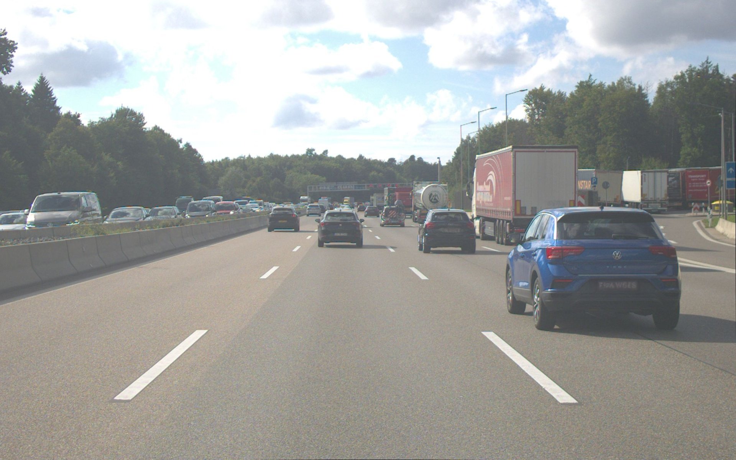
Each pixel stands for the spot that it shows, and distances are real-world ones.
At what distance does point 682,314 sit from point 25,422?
8.01 metres

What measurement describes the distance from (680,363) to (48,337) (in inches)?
283

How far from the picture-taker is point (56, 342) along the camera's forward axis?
14804 millimetres

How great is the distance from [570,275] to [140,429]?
7.08 meters

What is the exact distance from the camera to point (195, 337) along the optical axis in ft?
50.4

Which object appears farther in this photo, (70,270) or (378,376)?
(70,270)

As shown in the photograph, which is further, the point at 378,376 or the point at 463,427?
the point at 378,376

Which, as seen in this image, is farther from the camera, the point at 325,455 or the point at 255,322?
the point at 255,322

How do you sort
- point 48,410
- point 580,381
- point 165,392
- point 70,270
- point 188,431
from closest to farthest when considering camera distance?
point 188,431
point 48,410
point 165,392
point 580,381
point 70,270

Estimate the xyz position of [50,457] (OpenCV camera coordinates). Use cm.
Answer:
(-194, 142, 809)

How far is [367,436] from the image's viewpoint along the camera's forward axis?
346 inches

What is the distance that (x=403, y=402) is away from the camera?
34.1ft

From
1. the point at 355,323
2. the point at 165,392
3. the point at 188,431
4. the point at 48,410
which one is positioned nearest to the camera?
the point at 188,431

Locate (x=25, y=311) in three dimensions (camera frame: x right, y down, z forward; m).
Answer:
(-4.91, 1.23, 18.95)

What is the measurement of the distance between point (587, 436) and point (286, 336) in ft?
23.2

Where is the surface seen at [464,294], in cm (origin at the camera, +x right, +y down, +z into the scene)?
(174, 122, 2315)

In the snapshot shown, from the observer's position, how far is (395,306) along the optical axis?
20.1 metres

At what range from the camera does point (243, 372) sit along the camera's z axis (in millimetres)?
12268

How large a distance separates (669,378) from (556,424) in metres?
2.98

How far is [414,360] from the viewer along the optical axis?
1326cm

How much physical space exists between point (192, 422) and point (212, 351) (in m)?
4.59

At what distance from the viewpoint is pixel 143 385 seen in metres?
11.2

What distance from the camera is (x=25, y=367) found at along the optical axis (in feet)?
41.2
